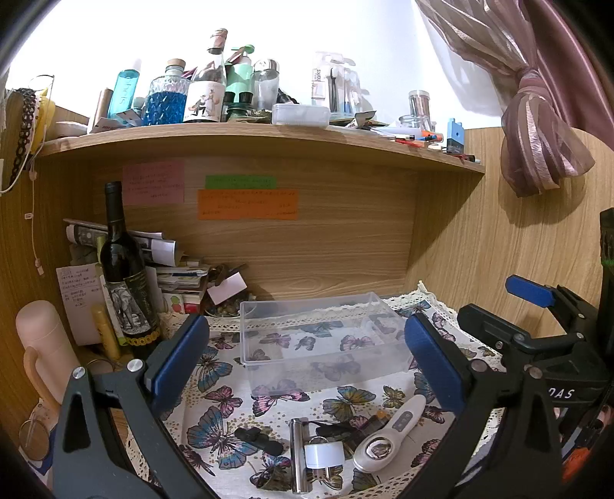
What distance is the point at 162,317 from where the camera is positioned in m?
0.335

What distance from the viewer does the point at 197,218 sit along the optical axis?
0.437m

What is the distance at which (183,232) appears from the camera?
1.426ft

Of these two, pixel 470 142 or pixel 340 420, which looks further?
pixel 470 142

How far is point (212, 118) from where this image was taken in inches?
9.55

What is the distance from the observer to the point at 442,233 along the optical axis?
0.482 meters

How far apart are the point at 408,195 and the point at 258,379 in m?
0.530

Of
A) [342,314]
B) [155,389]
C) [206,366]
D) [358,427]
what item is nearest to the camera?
[155,389]

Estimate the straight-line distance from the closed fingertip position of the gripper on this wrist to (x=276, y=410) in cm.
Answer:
21.6

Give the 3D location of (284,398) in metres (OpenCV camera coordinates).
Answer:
(-0.030, 0.206, 0.273)

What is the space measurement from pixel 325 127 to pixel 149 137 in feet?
0.668

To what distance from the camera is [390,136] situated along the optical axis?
0.289 m

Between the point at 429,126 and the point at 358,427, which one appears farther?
the point at 429,126

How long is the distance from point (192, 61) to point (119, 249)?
1.326 feet

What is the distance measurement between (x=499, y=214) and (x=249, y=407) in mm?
516

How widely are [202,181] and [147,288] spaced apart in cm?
23.4

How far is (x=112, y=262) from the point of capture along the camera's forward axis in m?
0.239

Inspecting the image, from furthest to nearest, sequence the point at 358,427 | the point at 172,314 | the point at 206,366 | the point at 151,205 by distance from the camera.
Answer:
the point at 151,205
the point at 172,314
the point at 206,366
the point at 358,427

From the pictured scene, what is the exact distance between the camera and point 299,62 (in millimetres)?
416

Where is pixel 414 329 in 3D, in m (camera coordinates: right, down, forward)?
(0.050, 0.039, 0.098)

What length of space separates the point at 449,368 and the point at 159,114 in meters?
0.352

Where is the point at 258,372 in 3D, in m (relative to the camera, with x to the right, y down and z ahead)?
(-0.059, 0.153, 0.256)

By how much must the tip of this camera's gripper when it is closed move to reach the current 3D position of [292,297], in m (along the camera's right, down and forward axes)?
(-0.035, 0.082, 0.411)

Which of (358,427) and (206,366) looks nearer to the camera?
(358,427)

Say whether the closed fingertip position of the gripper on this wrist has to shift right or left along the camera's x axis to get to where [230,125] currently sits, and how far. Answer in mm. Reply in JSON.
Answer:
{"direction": "left", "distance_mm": 83}

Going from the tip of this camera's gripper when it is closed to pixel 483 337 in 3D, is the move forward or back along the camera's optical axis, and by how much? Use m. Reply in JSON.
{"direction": "back", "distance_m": 0.027}

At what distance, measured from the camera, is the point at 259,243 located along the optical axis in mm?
488
